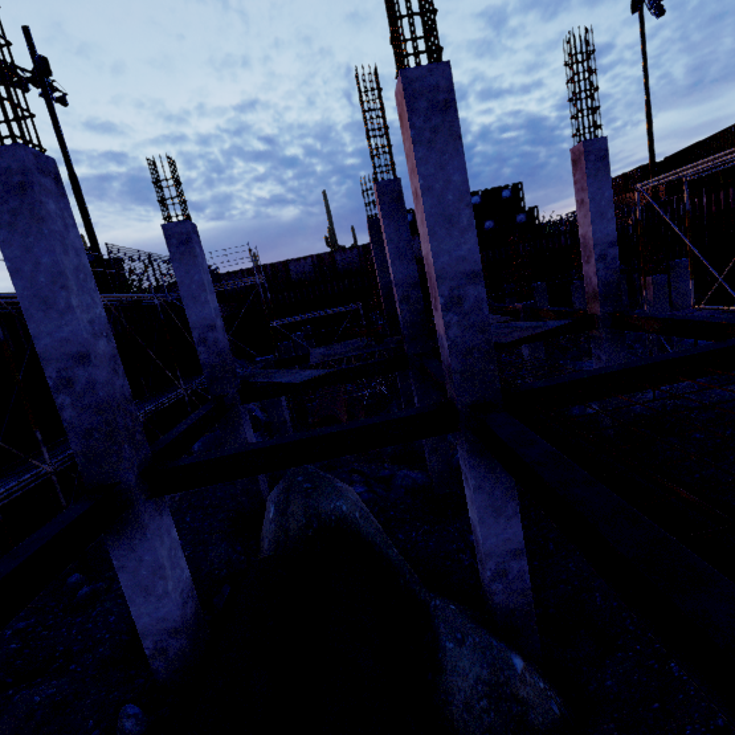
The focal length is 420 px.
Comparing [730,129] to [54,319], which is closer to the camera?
[54,319]

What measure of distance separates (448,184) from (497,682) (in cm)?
662

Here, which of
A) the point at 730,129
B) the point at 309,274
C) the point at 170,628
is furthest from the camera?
the point at 309,274

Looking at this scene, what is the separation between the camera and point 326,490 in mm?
7699

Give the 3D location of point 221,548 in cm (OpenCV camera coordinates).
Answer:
(-348, 435, 1023)

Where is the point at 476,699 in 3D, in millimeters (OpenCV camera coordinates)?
(1479, 4516, 5673)

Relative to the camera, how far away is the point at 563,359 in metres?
25.6

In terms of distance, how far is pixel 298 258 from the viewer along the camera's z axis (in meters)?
36.3

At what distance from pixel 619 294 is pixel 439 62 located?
804cm

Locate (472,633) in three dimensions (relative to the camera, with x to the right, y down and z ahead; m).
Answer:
(1.54, 3.91, 6.14)

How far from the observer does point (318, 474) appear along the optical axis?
8.18 m

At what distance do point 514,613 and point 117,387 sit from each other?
6.51 metres

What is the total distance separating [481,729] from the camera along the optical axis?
558 centimetres

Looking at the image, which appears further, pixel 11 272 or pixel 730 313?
pixel 730 313

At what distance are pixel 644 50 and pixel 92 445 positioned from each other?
3291 cm

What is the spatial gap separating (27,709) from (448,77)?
34.3 ft

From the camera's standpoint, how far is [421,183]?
16.9 ft

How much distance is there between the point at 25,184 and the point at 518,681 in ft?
28.8

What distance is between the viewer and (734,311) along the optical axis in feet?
37.1

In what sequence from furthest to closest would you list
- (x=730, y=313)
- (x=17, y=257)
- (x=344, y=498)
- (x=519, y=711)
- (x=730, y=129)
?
1. (x=730, y=129)
2. (x=730, y=313)
3. (x=344, y=498)
4. (x=519, y=711)
5. (x=17, y=257)

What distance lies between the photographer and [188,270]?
395 inches

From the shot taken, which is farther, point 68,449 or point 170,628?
point 68,449

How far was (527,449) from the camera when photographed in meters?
3.97
